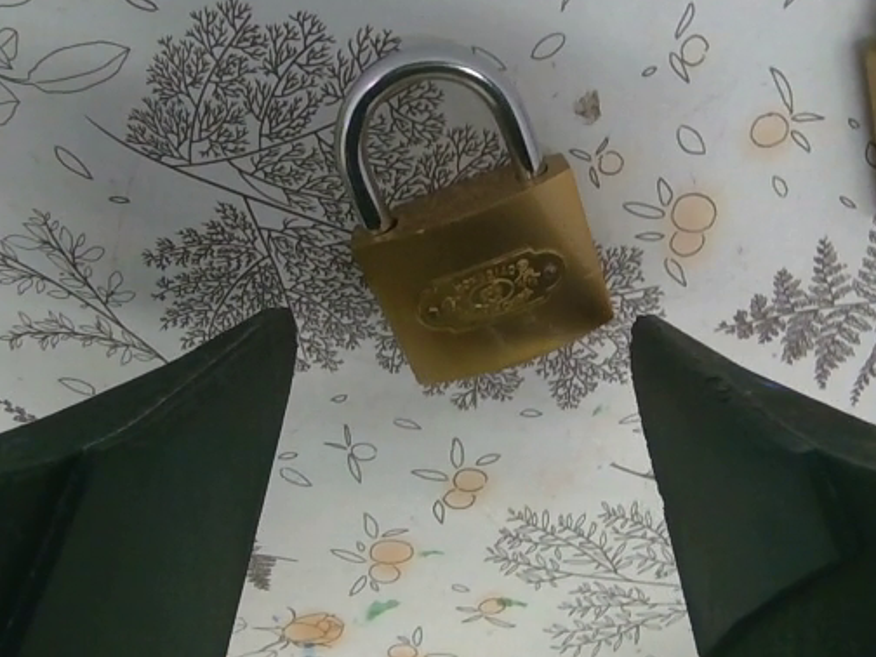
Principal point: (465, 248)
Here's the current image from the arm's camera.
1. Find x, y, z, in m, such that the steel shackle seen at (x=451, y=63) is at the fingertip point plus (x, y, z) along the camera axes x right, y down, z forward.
[-0.002, -0.054, -0.016]
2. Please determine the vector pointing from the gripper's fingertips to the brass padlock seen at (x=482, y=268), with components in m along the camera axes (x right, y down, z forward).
[0.005, -0.014, -0.010]
